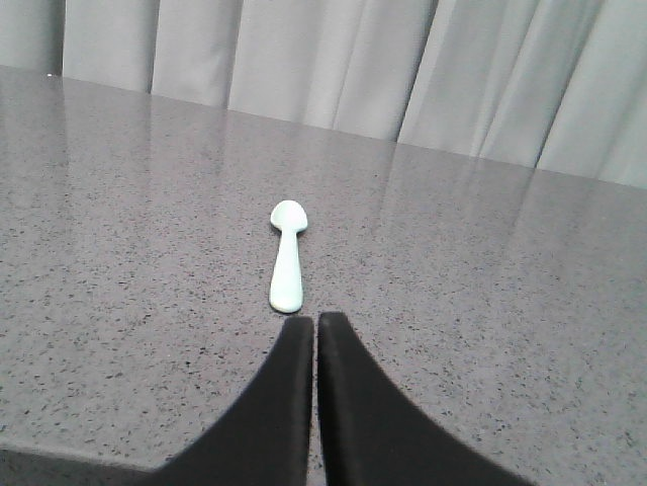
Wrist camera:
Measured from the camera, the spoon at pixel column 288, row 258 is 365 millimeters away.
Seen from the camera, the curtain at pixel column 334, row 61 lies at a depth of 762 millimeters.
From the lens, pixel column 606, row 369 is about 330 millimeters away.
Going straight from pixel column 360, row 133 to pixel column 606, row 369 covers 535 millimeters.
